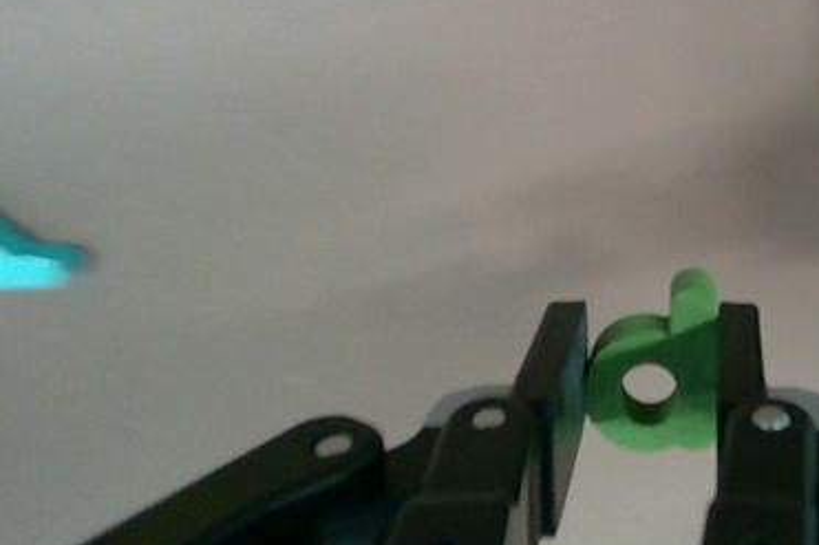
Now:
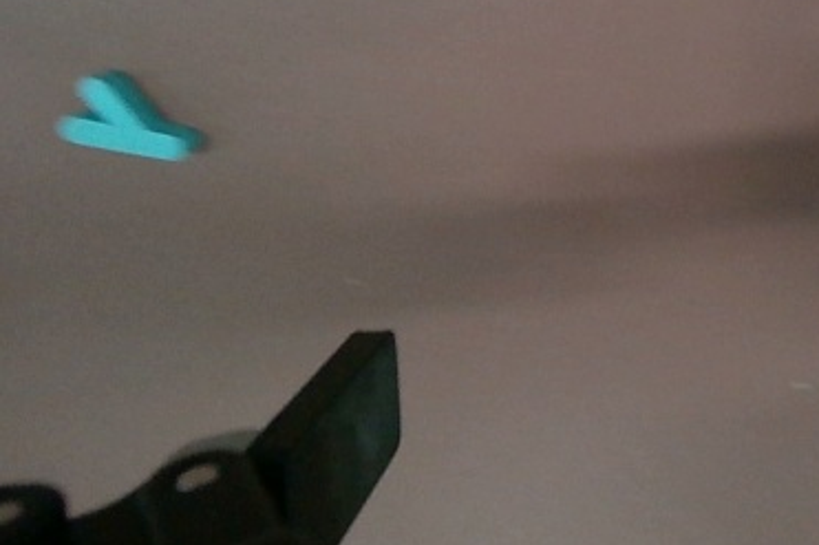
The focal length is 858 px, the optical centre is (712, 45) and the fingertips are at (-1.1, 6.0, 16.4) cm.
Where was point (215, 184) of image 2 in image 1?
[121, 303]
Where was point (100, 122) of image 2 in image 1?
out of view
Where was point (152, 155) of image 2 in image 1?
[28, 285]
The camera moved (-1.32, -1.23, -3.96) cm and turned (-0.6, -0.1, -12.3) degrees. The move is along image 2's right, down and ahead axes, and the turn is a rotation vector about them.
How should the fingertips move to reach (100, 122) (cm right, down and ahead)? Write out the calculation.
Same point in image 1: out of view, so can't triangulate
Estimated depth: about 24.7 cm
Right of the camera: about -17.9 cm
Down from the camera: about 2.3 cm
Offset = (right, down, depth) - fingertips = (-17.9, 2.3, 24.7) - (-1.1, 6.0, 16.4) = (-16.8, -3.7, 8.3) cm
If I closed now, would that point be between the fingertips? no
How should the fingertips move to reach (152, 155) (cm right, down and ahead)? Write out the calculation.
Same point in image 1: (28, 285)
Lens distortion: small
Without the rotation = (28, 285) rotated by (0.6, 0.1, 12.3) degrees = (-3, 125)
Parallax in x = -3 - 152 = -155 px
Pixels from centre = -3 - 712 = -715 px
Depth = (focal length * move right - pixels from centre * move ahead) / parallax = (858 * (-1.32) - (-715) * (-3.96)) / (-155) = (-1132.56 - 2831.4) / (-155) = -3963.96 / (-155) = 25.6 cm
Right of the camera: about -16.9 cm
Down from the camera: about 3.3 cm
Offset = (right, down, depth) - fingertips = (-16.9, 3.3, 25.6) - (-1.1, 6.0, 16.4) = (-15.8, -2.7, 9.2) cm
If I closed now, would that point be between the fingertips? no
